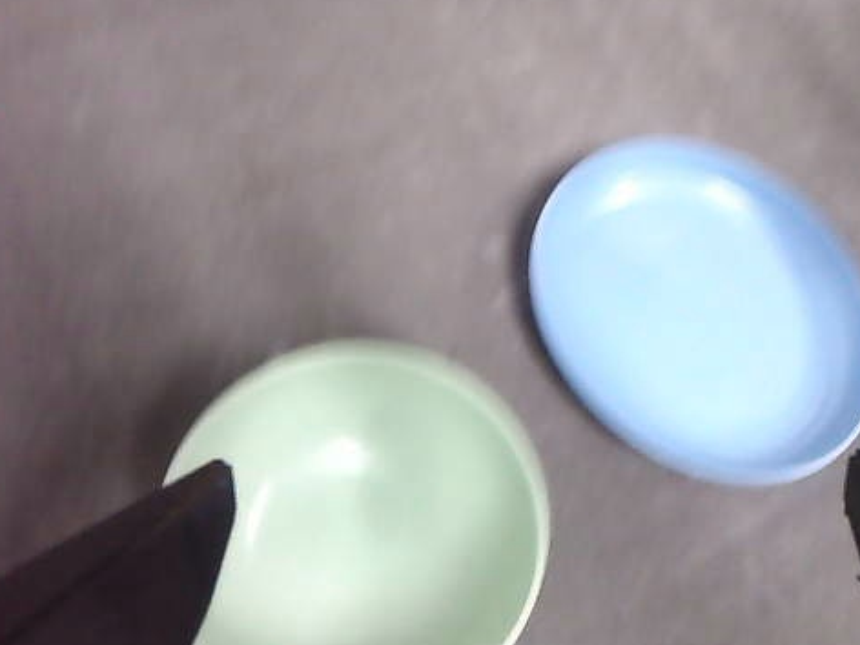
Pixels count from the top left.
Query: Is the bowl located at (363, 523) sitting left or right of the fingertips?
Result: Left
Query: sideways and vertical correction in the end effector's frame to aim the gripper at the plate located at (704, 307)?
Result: Right by 0.086 m and down by 0.101 m
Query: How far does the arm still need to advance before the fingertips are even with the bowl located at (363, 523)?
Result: About 0.182 m
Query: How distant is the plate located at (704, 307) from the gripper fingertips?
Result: About 0.340 m
